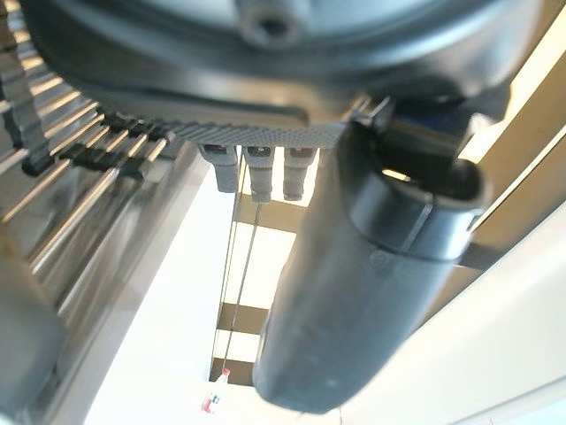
point <348, 118> to point <119, 19> straight line (inches):
1.6
point <329, 406> to point <223, 135> straight line (inches):
3.4
point <270, 41> to point <336, 252> straight line (inches):
1.4
point <25, 362> depth (from camera) (inches):
3.9
